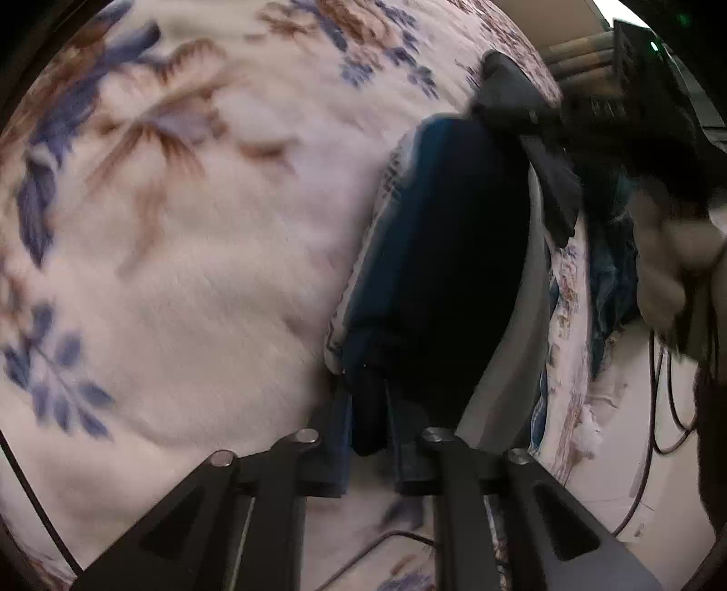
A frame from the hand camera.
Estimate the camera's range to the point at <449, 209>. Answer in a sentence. Looking through the camera, the point at <449, 209> is about 0.147 meters away.
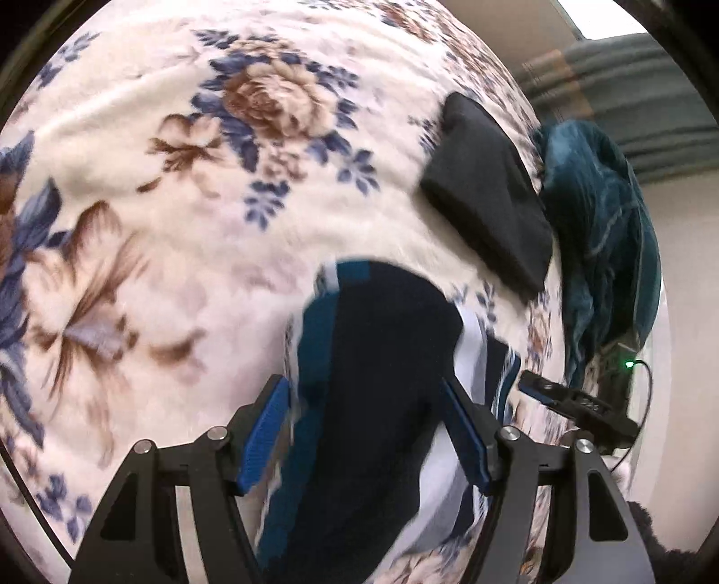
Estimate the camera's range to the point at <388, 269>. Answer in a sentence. Looking through the camera, the point at <388, 269> is about 0.158 meters away.
